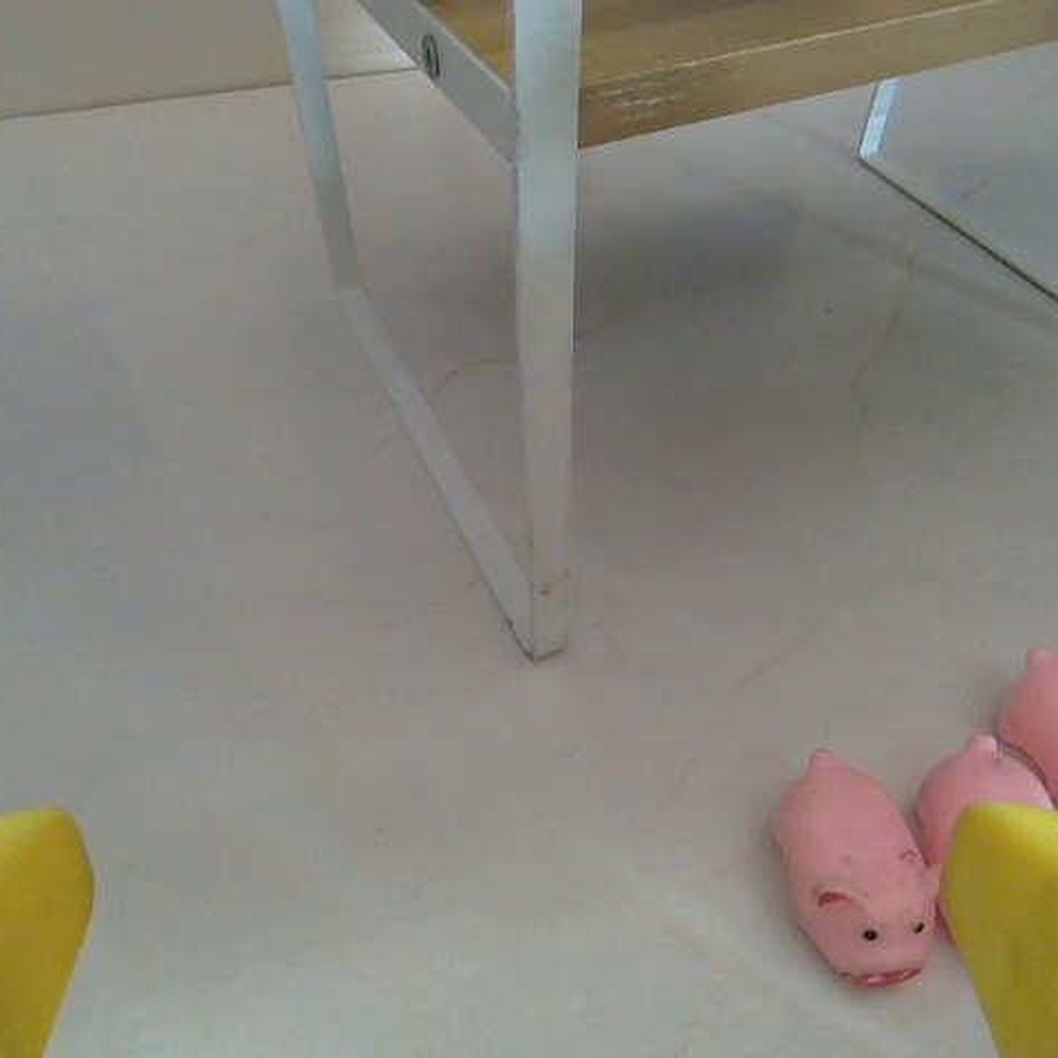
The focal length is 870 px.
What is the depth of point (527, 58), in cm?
13.6
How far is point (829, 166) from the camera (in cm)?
44.8
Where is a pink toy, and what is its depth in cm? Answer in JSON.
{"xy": [862, 882], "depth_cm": 18.9}
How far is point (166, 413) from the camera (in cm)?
33.2
